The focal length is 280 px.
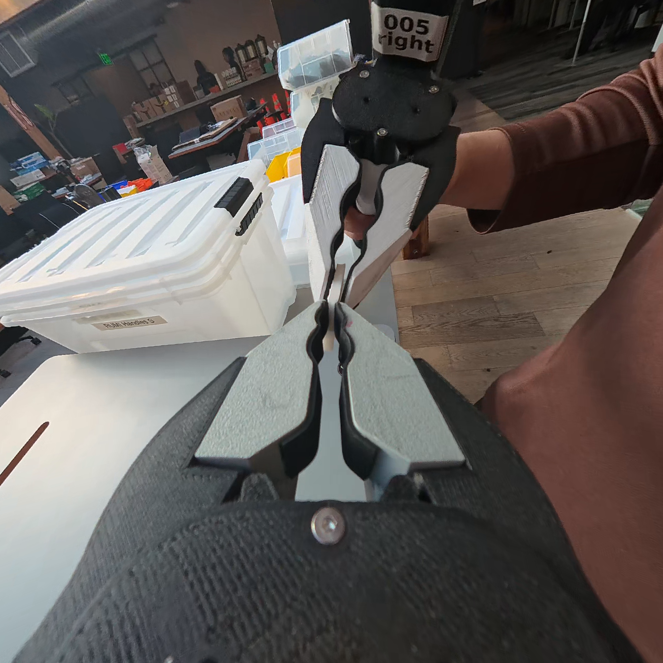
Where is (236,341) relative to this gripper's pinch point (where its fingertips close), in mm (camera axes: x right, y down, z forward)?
(-167, 32, 336)

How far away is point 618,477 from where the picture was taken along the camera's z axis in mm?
165

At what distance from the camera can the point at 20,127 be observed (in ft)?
15.83

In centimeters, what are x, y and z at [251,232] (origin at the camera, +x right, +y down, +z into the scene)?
(-16.1, -20.0, 56.1)

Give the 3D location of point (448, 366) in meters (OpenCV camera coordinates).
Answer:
(0.582, 0.173, 1.385)

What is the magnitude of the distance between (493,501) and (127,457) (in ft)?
1.56

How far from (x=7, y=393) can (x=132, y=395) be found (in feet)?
9.59

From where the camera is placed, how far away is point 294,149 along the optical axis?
168.1 centimetres

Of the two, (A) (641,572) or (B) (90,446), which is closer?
(A) (641,572)

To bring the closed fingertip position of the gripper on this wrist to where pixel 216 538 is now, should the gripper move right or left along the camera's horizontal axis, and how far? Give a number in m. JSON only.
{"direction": "left", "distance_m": 0.020}

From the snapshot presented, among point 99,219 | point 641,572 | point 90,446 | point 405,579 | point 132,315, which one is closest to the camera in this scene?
point 405,579

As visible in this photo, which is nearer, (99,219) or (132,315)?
(132,315)

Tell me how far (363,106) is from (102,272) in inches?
18.20

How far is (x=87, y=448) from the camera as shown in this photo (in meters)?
0.41

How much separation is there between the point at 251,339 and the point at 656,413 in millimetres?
455

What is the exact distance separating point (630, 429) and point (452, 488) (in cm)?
17.9

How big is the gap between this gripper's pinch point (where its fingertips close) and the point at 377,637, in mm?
128

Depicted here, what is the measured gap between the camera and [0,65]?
4928 mm

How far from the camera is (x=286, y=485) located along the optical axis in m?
0.27

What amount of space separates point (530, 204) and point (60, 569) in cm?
63.8

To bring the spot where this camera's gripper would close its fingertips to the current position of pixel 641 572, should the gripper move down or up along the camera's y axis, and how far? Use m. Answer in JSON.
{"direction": "down", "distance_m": 0.148}

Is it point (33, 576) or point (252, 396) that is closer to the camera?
point (252, 396)

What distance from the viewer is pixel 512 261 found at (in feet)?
5.69

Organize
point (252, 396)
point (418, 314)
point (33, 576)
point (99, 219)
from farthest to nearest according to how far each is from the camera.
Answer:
1. point (418, 314)
2. point (99, 219)
3. point (33, 576)
4. point (252, 396)

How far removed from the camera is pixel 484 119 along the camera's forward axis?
3.49 metres

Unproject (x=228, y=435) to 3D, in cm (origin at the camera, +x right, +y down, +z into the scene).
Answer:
(-2.6, 2.6, 7.0)

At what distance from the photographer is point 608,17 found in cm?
381.7
